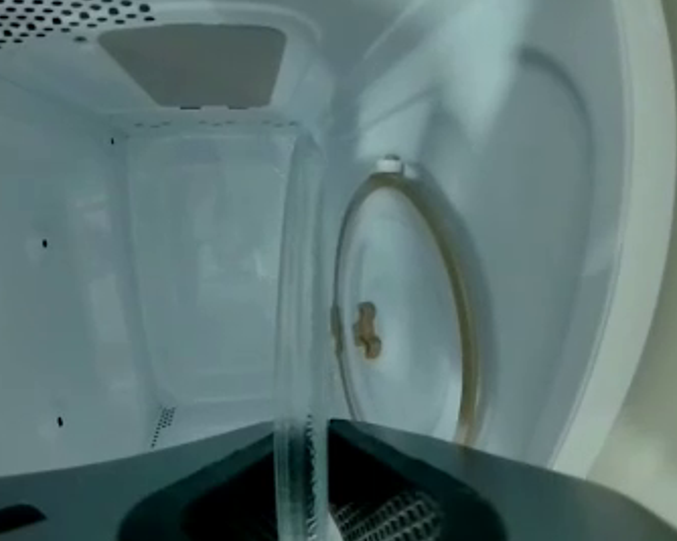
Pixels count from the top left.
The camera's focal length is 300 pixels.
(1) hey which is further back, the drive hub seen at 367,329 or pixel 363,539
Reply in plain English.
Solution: For the drive hub seen at 367,329 versus pixel 363,539, the deeper object is the drive hub seen at 367,329.
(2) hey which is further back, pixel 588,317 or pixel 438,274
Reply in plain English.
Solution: For pixel 588,317 versus pixel 438,274, the deeper object is pixel 438,274.
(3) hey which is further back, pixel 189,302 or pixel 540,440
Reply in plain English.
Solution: For pixel 189,302 versus pixel 540,440, the deeper object is pixel 189,302.
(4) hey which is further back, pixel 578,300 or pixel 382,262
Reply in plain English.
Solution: For pixel 578,300 versus pixel 382,262, the deeper object is pixel 382,262.
